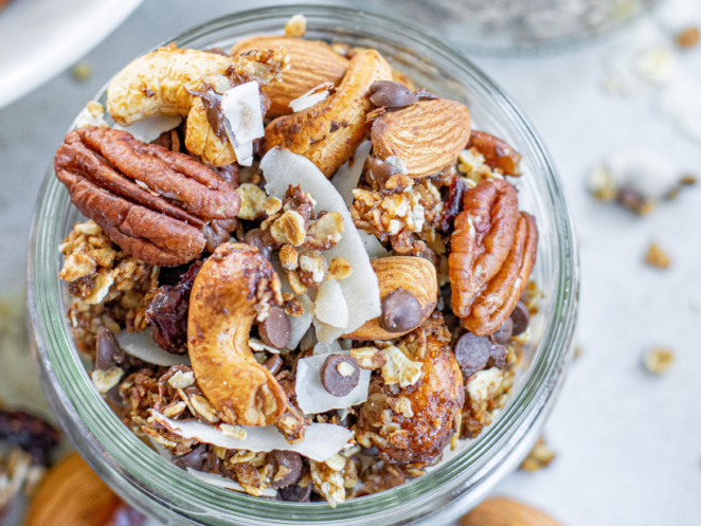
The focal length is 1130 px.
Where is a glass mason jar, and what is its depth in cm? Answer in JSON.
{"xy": [354, 513], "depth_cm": 20.5}
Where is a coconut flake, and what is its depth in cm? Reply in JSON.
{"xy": [264, 437], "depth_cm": 19.2}
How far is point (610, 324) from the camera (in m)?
0.273
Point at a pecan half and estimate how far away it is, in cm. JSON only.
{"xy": [143, 193], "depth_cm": 19.2}
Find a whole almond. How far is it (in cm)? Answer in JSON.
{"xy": [300, 68], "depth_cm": 20.5}
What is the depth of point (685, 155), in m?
0.281
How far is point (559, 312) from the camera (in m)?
0.215
